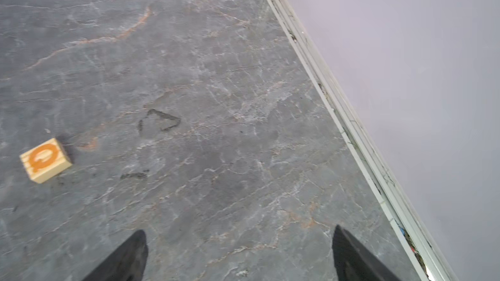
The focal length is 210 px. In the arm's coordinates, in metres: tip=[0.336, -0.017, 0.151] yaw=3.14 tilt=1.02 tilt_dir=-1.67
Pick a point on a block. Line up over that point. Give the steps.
Block: pixel (45, 160)
Spot straight below the gripper: (217, 254)
Offset right in the image ≈ -0.174 m
Offset up in the image ≈ 0.072 m
Image right, in the arm's axes = (cos(yaw), sin(yaw)) = (cos(3.14), sin(3.14)) = (-1.000, 0.002)
Image up, in the arm's axes = (-sin(yaw), cos(yaw)) = (-0.002, -1.000)
Move = offset right × image right + offset up × image up = -0.174 × (-1.000, 0.002) + 0.072 × (-0.002, -1.000) = (0.174, -0.072) m
New position = tip + move = (0.336, -0.017) + (0.174, -0.072) = (0.510, -0.089) m
Length of the move = √(0.174² + (-0.072)²) = 0.188 m
Already lined up (within 0.02 m)? 0.188 ≥ 0.02, so no
